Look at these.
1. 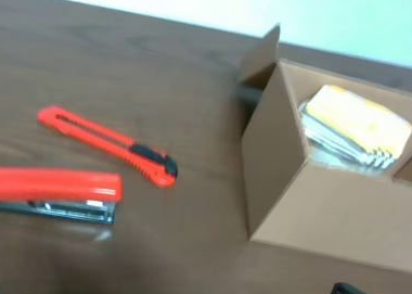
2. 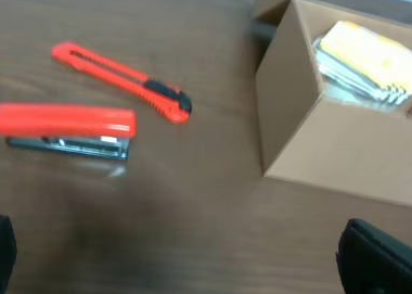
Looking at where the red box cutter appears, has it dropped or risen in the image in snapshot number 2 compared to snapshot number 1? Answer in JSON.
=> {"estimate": "risen"}
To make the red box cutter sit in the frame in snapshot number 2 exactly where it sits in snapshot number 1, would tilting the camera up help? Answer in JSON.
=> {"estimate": "yes"}
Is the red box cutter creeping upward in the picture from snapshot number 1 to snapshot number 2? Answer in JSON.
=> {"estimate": "yes"}
